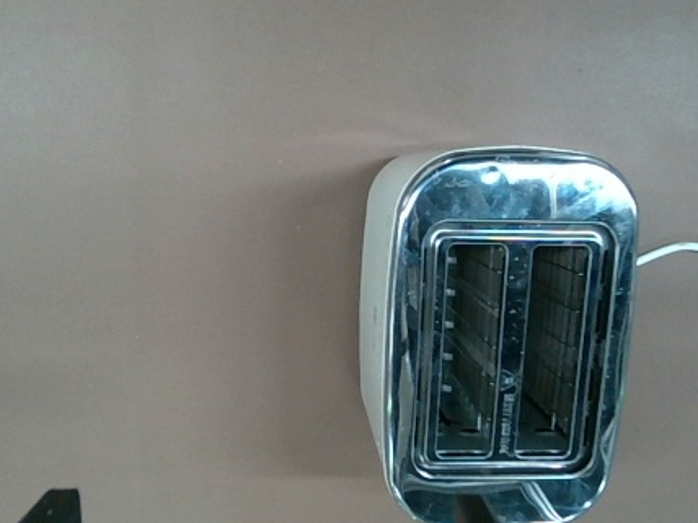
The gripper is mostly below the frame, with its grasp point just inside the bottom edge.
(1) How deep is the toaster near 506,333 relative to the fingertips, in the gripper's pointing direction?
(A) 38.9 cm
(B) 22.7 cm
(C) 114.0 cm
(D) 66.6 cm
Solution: (B)
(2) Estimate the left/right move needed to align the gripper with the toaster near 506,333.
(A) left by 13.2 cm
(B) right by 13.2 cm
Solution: (B)
